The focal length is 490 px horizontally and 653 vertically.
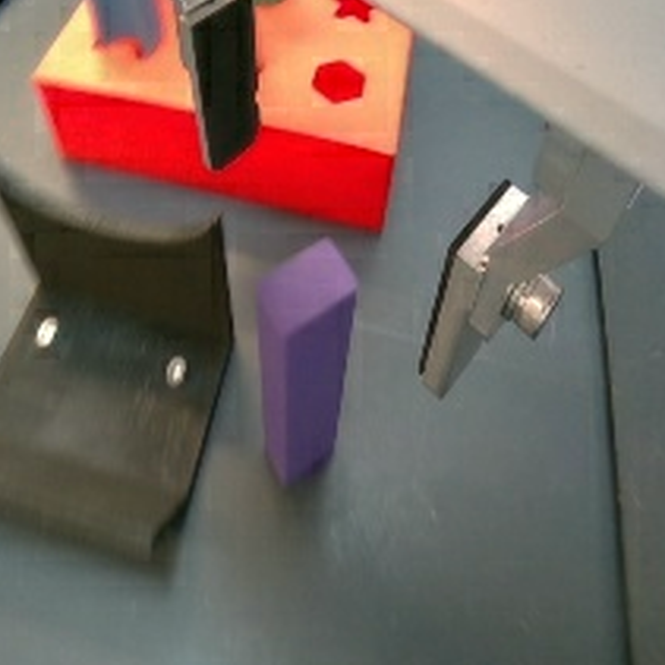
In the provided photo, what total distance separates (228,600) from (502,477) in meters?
0.14

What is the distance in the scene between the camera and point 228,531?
23.3cm

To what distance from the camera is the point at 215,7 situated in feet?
0.46

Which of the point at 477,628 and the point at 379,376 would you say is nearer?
the point at 477,628

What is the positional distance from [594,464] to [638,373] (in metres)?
0.04

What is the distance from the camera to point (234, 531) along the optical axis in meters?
0.23

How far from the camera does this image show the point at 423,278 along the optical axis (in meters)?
0.31

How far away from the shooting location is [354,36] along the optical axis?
1.092 feet

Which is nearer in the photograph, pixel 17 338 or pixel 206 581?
pixel 206 581

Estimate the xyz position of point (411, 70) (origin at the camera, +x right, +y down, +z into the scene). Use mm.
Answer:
(64, -161, 406)

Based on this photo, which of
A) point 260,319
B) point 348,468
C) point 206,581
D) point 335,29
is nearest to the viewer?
point 260,319

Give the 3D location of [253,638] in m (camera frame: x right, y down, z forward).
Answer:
(-0.035, 0.101, 0.214)

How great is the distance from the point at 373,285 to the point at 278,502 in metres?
0.12

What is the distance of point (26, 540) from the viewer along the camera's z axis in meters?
0.22

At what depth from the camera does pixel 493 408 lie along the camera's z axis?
0.27 meters

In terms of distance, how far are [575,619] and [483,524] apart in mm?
49

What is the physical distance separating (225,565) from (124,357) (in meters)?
0.10

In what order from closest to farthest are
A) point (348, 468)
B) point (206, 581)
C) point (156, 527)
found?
point (156, 527) → point (206, 581) → point (348, 468)

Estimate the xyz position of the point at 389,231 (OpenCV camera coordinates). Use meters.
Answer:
(0.037, -0.049, 0.325)

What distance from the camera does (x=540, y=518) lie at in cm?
24.9

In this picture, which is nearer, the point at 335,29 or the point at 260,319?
the point at 260,319

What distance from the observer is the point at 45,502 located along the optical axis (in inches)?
7.69

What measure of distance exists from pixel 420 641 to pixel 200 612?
99mm
